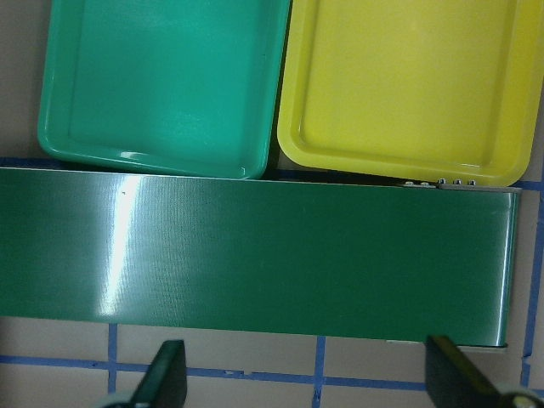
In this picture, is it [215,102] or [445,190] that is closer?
[445,190]

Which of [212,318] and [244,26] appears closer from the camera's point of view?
[212,318]

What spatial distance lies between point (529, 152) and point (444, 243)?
0.14 m

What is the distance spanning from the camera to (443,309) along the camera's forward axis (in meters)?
0.38

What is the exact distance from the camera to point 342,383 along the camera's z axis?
0.46 metres

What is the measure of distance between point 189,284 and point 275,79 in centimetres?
22.8

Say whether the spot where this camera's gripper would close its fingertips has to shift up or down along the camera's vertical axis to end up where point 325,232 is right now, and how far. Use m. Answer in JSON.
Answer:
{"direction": "up", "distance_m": 0.030}

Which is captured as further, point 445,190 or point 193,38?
point 193,38

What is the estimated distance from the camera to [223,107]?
441 mm

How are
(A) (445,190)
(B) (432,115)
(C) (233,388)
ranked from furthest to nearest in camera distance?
(C) (233,388) > (B) (432,115) > (A) (445,190)

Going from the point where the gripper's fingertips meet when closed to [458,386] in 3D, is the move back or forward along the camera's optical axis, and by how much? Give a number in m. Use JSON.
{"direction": "back", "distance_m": 0.042}

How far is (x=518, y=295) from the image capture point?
445 millimetres

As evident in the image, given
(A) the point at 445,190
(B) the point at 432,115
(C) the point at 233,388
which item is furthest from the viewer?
(C) the point at 233,388

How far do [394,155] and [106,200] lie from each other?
0.30m

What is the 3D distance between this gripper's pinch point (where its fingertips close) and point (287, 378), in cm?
33.7

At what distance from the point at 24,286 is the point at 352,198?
13.23 inches

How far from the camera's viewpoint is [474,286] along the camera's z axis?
14.73 inches

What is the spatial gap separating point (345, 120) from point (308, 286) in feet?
0.61

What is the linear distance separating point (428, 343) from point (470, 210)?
266 mm

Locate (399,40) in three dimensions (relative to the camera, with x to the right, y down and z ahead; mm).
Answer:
(136, -178, 429)

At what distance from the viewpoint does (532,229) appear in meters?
0.44

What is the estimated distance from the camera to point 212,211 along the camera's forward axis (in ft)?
1.25

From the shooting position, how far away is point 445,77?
429 mm

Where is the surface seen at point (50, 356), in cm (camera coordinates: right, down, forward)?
(-26.9, 18.4, 47.4)

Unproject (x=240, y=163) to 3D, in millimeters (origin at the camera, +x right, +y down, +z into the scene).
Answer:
(-38, -45, 443)

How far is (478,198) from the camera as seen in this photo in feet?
1.21

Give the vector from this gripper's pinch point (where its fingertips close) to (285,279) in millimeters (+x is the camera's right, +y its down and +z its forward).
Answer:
(-1, 15, 223)
